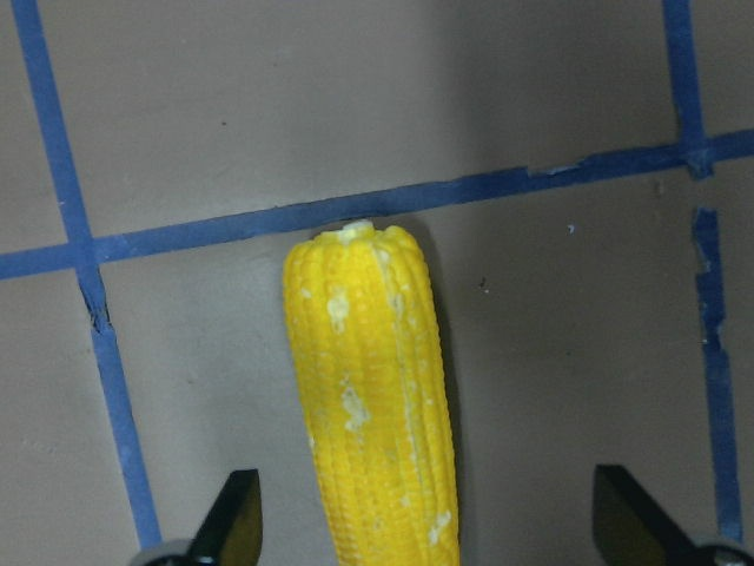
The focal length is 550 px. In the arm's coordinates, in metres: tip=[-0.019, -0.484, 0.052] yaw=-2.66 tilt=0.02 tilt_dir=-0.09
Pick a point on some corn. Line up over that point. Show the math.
Corn: at (359, 309)
Spot straight below the gripper: (420, 461)
Offset right in the image ~ -0.018 m
Offset up in the image ~ 0.050 m
Image right, in the arm's axes = (cos(yaw), sin(yaw)) = (cos(-2.66), sin(-2.66)) = (-0.886, -0.463)
Image up, in the arm's axes = (-sin(yaw), cos(yaw)) = (0.463, -0.886)
Move = offset right * image right + offset up * image up = -0.018 * (-0.886, -0.463) + 0.050 * (0.463, -0.886) = (0.039, -0.036) m
New position = tip + move = (-0.019, -0.484) + (0.039, -0.036) = (0.020, -0.520) m
Distance to move = sqrt(0.039**2 + (-0.036)**2) = 0.053 m
Lined up already (within 0.02 m)? 0.053 >= 0.02, so no
